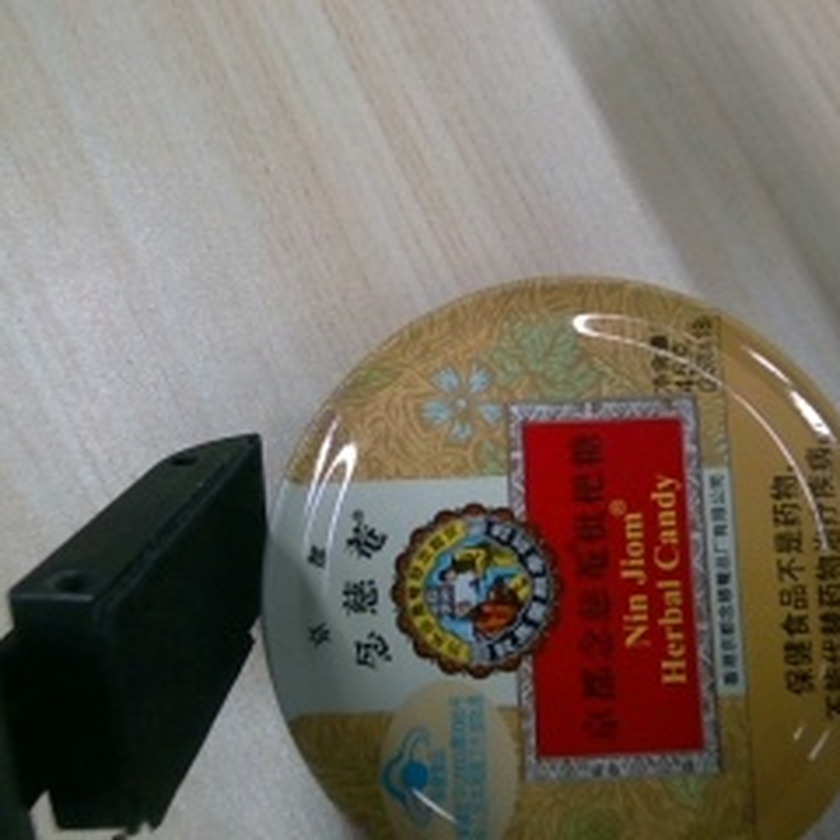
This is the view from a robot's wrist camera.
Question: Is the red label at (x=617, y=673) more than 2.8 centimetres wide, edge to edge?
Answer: No.

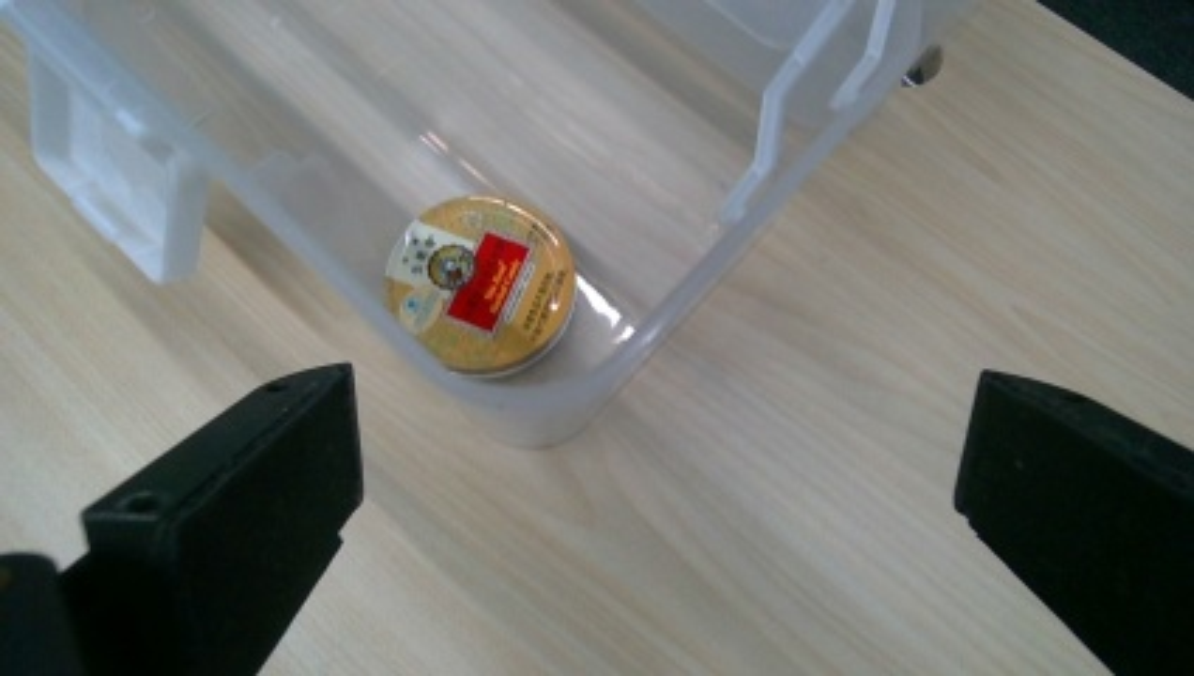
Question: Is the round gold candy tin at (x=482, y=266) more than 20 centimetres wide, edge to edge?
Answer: No.

